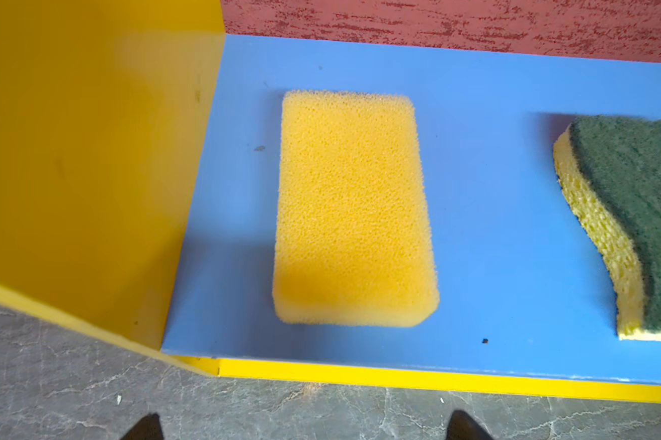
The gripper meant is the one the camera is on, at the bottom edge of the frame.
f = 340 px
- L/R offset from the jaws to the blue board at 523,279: 111 mm to the right
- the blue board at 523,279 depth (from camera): 172 mm
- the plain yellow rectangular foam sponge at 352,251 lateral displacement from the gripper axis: 21 mm to the right
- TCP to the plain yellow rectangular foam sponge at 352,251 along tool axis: 65 mm
